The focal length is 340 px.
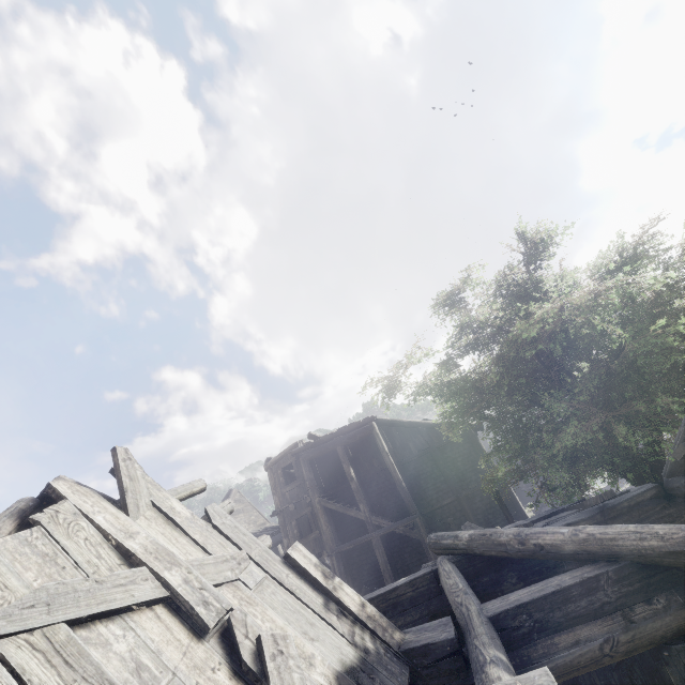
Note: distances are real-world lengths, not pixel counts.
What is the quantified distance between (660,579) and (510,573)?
2.74 metres

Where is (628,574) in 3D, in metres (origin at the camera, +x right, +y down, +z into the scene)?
(3.57, 2.89, 4.27)

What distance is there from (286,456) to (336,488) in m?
3.70

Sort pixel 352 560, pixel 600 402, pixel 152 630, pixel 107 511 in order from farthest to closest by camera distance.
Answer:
pixel 352 560, pixel 600 402, pixel 107 511, pixel 152 630

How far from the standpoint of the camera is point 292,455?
19.9 m

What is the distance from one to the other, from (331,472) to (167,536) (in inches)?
715

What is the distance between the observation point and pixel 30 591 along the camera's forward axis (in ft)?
9.23

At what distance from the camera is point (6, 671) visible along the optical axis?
2.30 meters

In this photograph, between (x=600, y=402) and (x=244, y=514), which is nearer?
(x=600, y=402)

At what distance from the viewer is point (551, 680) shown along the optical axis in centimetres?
283

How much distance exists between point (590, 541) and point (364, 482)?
17.1 metres

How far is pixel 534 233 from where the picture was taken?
1310 cm

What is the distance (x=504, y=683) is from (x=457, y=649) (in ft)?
4.49

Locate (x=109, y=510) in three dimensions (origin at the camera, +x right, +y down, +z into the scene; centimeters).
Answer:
(-274, 197, 404)

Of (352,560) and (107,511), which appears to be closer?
(107,511)

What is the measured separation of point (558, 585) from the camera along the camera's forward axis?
4.38 metres

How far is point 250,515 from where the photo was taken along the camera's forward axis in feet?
84.0

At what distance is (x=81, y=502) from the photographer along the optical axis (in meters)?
3.93

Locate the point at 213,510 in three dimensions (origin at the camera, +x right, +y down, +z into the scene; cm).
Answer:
(-186, 241, 494)

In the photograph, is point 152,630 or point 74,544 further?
point 74,544

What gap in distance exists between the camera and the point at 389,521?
17562mm

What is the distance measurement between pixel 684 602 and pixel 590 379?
473 cm

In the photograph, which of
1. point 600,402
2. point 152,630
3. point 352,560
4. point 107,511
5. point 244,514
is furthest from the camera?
point 244,514
